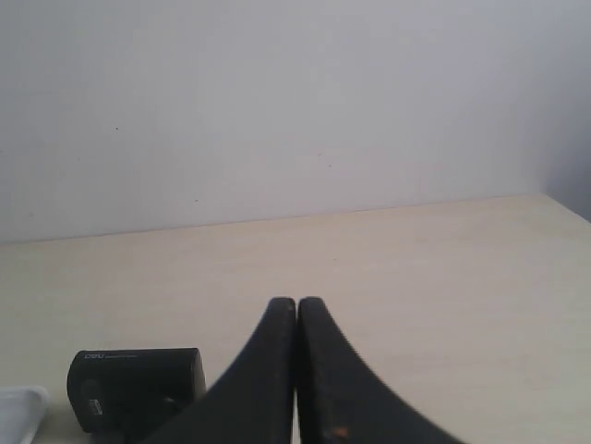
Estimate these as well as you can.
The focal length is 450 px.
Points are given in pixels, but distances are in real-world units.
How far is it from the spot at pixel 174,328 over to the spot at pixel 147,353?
146 mm
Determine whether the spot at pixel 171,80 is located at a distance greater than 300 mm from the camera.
Yes
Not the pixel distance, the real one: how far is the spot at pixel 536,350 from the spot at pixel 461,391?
89 mm
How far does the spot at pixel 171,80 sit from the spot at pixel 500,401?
488 mm
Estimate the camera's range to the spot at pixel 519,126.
634 mm
